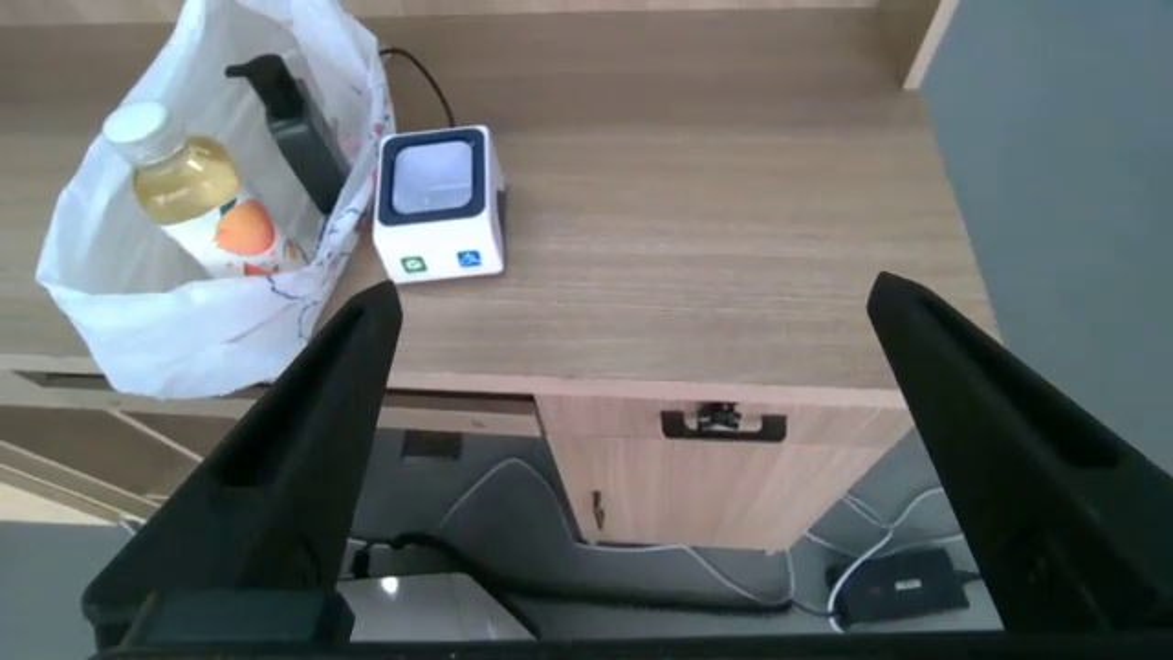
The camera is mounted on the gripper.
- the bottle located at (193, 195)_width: 6.1 cm
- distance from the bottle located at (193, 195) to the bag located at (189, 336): 9.7 cm
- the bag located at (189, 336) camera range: 40.9 cm
